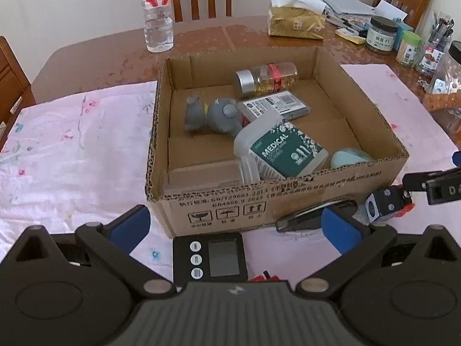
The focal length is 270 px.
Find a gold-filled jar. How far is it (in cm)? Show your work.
Position in the image: (266, 78)
Endpoints: (262, 64), (269, 93)
Span in the image = √((269 - 262)² + (93 - 64)²) = 30 px
Actual span ≈ 4.3 cm
Distance from the camera = focal length × actual span / span in the image = 270 × 4.3 / 30 = 38.7 cm
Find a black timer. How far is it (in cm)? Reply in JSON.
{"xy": [210, 257], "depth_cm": 23.2}
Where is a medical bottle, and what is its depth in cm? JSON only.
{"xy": [280, 149], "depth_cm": 25.9}
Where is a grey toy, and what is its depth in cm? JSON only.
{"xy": [212, 115], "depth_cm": 30.3}
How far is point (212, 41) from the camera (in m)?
0.556
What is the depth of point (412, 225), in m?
0.251
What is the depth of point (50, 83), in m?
0.465
